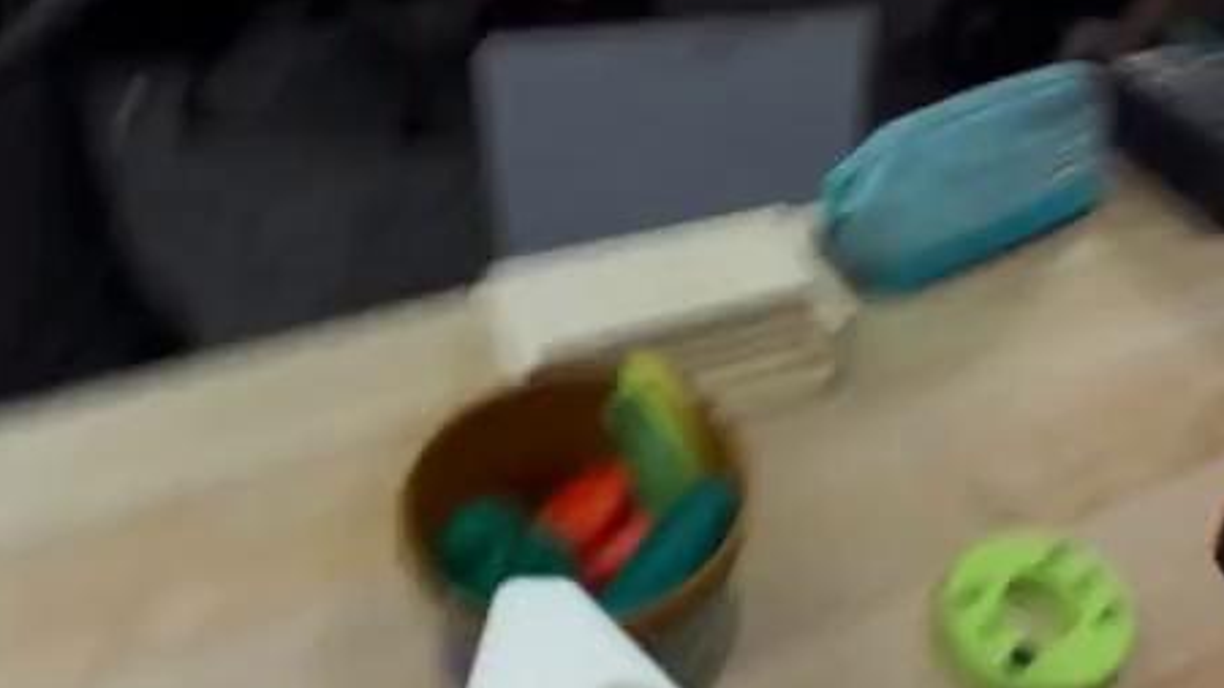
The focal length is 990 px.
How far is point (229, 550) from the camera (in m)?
0.484
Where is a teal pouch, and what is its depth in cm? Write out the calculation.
Pixel: (972, 175)
Endpoints: (938, 105), (998, 251)
Size in pixels = sqrt((998 - 938)^2 + (251 - 105)^2) = 158 px
True size: about 10.6 cm
Distance from the camera = focal length * true size / size in pixels = 990 * 10.6 / 158 = 66.4 cm
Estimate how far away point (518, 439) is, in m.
0.444
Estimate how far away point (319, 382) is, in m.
0.567
